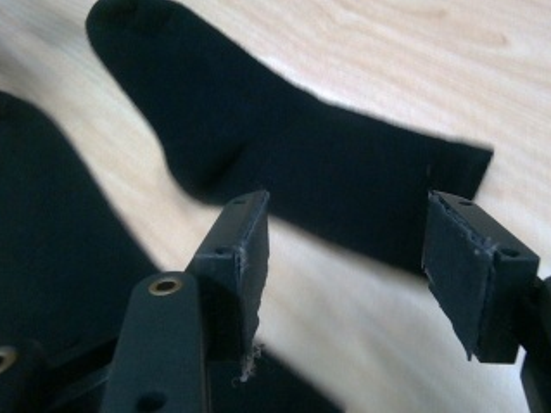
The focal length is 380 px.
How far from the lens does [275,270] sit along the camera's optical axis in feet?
0.552

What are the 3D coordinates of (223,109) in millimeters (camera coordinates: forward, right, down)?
(217, -29, -55)

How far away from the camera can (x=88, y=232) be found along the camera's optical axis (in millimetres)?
191

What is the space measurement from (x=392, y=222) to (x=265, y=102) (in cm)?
10.0

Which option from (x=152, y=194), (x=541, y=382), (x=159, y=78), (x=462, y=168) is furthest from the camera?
(x=159, y=78)

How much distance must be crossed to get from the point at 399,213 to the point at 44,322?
16.4 centimetres

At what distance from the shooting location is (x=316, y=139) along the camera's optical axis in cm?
19.7

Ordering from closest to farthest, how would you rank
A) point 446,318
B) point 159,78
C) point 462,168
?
point 446,318, point 462,168, point 159,78

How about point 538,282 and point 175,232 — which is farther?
point 175,232

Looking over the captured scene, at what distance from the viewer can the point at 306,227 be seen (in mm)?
175

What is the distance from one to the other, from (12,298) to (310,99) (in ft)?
0.570

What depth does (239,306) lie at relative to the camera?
7.6cm

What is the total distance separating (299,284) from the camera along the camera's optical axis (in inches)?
6.43

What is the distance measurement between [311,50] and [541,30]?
13.8 cm

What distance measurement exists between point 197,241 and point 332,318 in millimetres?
72

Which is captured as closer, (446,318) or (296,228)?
(446,318)

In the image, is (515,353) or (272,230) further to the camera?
(272,230)

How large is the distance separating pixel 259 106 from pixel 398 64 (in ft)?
0.277

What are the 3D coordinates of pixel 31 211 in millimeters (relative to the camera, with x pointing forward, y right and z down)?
(201, -122, 3)

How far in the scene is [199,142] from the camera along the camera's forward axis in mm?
209

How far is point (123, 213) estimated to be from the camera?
196 mm

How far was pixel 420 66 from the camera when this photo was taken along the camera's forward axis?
0.689 feet

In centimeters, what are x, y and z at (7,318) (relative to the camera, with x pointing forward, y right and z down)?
(17.5, -11.6, 4.9)
